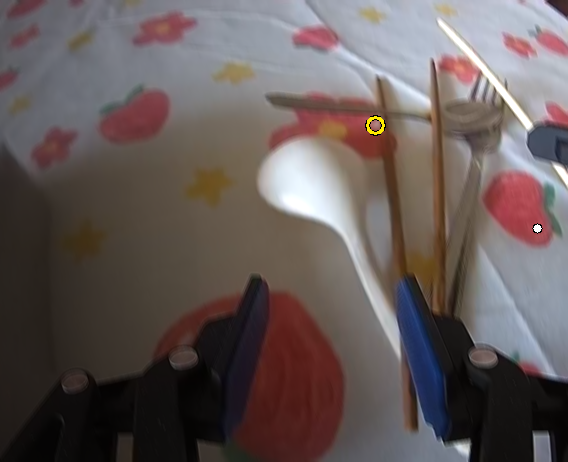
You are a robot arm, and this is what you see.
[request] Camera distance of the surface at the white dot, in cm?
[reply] It's about 17.1 cm away.
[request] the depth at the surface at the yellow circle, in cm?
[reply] Somewhere near 20.9 cm.
